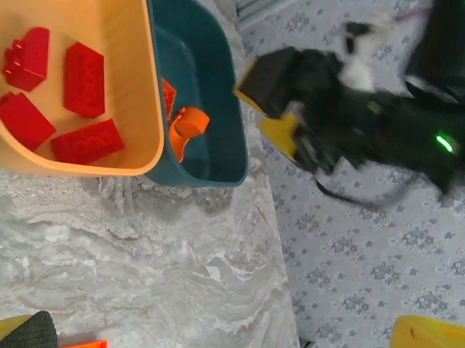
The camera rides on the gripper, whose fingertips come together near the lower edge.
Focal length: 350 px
Taken left-right from the claw, the orange tub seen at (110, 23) is located 5 in left.
To point straight at the orange tub, the robot's hand shifts in its camera picture up.
In the gripper's forward direction, the gap from the tips to the orange tub measures 14 in.
